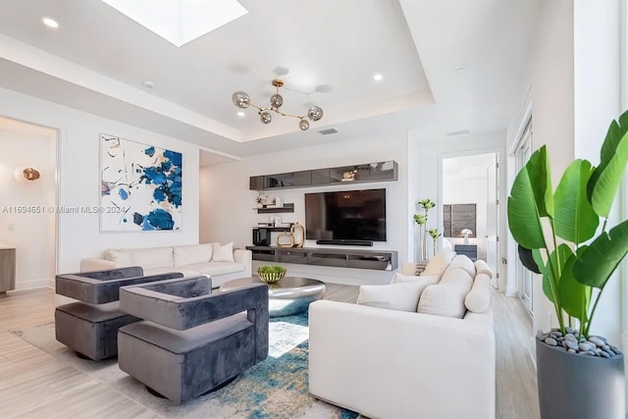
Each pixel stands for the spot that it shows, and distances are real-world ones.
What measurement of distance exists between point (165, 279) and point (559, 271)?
2.97 metres

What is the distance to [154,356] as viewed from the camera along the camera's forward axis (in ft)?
6.19

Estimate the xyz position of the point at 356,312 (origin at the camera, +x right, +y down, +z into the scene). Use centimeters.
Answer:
(25, 60, 175)

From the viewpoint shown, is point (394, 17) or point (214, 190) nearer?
point (394, 17)

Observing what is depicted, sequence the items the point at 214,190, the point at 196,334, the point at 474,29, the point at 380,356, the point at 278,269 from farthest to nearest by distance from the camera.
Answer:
the point at 214,190
the point at 278,269
the point at 474,29
the point at 196,334
the point at 380,356

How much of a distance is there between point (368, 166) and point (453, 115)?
152 cm

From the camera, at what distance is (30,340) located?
2.88 meters

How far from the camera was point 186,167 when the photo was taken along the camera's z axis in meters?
5.73

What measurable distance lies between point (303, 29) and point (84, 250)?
13.5ft

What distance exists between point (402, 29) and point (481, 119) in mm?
2454

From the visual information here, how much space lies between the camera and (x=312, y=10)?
257cm

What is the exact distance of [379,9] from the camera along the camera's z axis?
2.55 meters

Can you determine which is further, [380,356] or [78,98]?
[78,98]

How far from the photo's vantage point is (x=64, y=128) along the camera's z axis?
4.08 meters

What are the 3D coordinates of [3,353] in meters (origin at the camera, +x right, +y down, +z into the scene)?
(-2.68, 1.24, 2.61)

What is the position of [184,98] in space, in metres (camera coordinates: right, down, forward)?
(-1.88, -1.61, 4.39)

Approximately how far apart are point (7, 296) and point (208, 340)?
4856 mm

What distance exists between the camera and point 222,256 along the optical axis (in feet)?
17.4

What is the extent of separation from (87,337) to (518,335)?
3.93 meters

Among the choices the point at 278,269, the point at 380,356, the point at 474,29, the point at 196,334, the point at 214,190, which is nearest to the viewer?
the point at 380,356

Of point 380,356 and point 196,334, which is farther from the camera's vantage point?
point 196,334

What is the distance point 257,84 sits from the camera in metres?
3.93

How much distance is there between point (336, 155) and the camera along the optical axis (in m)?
5.86
